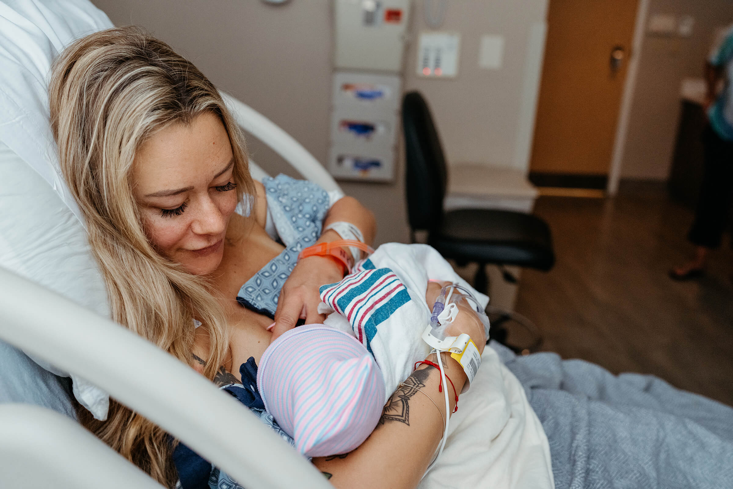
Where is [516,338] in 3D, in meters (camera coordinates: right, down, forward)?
(0.70, 0.44, 2.59)

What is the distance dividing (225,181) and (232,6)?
1218 millimetres

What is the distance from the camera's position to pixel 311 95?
251 centimetres

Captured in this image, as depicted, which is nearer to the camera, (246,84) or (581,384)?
(581,384)

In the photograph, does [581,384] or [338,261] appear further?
[581,384]

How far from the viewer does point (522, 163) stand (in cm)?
289

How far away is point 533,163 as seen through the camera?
4.87 meters

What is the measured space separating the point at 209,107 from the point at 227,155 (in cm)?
8

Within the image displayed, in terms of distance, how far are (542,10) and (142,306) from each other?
246 cm

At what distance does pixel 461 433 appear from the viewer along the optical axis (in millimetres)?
908

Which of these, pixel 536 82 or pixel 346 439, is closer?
pixel 346 439

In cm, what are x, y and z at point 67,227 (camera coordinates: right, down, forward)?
(-41, -2, 76)

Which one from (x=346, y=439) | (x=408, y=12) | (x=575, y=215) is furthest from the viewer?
(x=575, y=215)

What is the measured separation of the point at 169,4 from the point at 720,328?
9.07 ft

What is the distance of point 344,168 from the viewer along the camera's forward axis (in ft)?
8.77

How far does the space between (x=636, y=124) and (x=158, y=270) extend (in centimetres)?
478

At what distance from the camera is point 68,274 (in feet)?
2.43

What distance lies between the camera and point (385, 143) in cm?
262

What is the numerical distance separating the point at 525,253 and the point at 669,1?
350cm

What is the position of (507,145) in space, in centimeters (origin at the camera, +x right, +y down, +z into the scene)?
(73, -51, 287)

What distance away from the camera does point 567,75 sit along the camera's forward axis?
4582 mm

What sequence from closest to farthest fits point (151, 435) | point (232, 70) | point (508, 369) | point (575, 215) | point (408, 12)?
point (151, 435)
point (508, 369)
point (232, 70)
point (408, 12)
point (575, 215)

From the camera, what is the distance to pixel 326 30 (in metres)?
2.44
